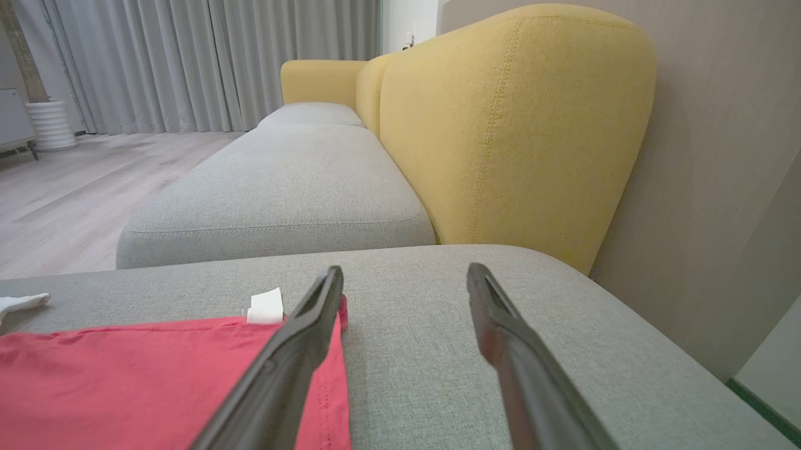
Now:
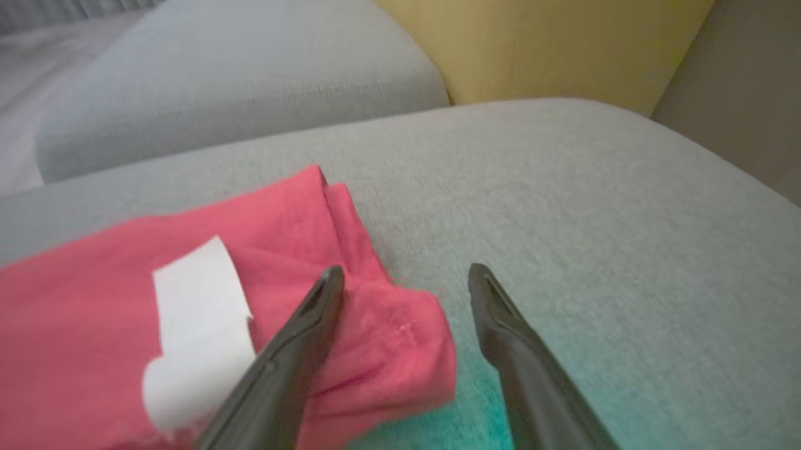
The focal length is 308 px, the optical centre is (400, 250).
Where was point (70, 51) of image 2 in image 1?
[144, 156]
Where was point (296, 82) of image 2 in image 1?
[322, 217]
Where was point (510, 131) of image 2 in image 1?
[454, 268]
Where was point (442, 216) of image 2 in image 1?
[392, 318]
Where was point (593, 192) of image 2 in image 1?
hidden
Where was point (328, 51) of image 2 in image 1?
[348, 197]
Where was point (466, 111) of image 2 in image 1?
[432, 251]
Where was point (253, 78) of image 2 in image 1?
[292, 211]
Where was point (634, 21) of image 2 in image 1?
[562, 197]
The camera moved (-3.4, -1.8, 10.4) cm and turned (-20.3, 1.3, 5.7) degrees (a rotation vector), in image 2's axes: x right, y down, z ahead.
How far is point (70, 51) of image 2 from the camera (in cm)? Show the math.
In image 1: (144, 156)
Lens distortion: too large to triangulate
Depth ≈ 172.7 cm
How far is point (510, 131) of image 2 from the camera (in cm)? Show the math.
In image 1: (454, 268)
Lens distortion: small
Corrected for the turn = (454, 268) rotated by (20.3, -1.3, -5.7) degrees = (445, 151)
Shift in x = 445 - 510 = -65 px
Pixels from centre = 445 - 400 = 45 px
Depth = (focal length * move right - pixels from centre * move ahead) / shift = (308 * (-3.4) - 45 * 10.4) / (-65) = (-1047.2 - 468) / (-65) = -1515.2 / (-65) = 23.3 cm
